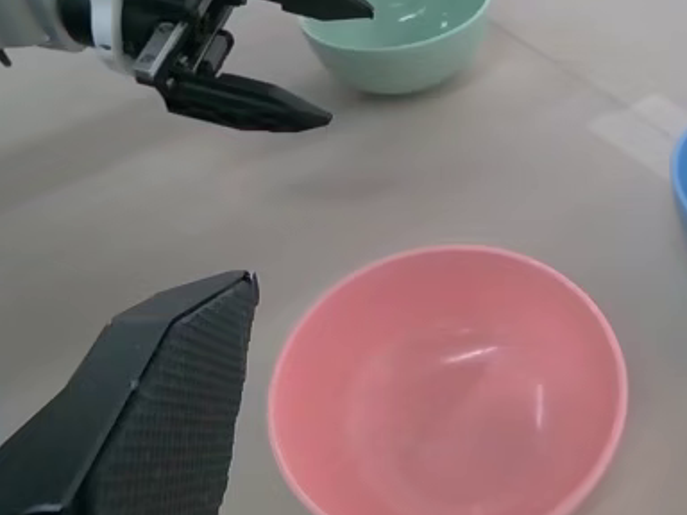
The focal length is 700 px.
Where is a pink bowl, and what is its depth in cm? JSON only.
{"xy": [449, 387], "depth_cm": 31.6}
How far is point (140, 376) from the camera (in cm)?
6.7
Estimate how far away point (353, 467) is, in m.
0.274
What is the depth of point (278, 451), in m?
0.241
